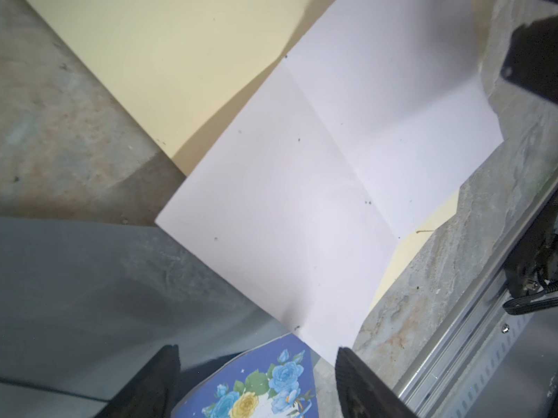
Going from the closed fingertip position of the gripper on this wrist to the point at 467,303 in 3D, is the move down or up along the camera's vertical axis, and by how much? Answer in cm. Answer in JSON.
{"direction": "down", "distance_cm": 2.8}

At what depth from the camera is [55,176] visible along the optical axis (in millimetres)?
75

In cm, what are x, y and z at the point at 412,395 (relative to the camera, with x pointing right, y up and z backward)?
(11.9, -15.7, -21.3)

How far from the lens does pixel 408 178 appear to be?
159mm

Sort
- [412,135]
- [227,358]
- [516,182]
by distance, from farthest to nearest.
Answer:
[516,182], [412,135], [227,358]

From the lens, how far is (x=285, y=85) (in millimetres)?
109

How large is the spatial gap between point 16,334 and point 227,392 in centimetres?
9.3

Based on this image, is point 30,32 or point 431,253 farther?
point 431,253

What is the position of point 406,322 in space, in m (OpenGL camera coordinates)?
(0.102, -0.087, -0.195)

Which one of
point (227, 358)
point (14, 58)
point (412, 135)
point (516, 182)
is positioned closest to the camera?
point (14, 58)

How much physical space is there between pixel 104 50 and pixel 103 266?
0.07 metres

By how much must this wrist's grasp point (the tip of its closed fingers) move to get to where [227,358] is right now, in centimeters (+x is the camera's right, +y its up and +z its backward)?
(-1.8, -1.8, -2.7)

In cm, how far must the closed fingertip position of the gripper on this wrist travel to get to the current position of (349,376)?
3.6

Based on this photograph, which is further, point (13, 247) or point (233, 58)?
point (233, 58)

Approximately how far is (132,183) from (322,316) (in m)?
0.12

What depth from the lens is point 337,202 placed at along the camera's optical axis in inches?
5.13

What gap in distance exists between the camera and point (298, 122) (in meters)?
0.11

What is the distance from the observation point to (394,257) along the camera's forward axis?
17.2cm

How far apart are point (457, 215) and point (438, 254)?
3.3 cm

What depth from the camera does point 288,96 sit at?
0.362 ft

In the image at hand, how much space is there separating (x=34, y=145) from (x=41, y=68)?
23 millimetres

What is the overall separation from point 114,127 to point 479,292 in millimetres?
316

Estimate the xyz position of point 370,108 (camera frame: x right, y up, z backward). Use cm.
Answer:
(4.8, 4.9, -13.3)

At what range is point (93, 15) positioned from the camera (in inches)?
3.02

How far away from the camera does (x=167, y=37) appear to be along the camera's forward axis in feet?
0.29

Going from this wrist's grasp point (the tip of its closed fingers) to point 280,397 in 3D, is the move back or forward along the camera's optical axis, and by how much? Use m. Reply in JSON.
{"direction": "forward", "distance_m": 0.047}

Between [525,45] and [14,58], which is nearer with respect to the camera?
[14,58]
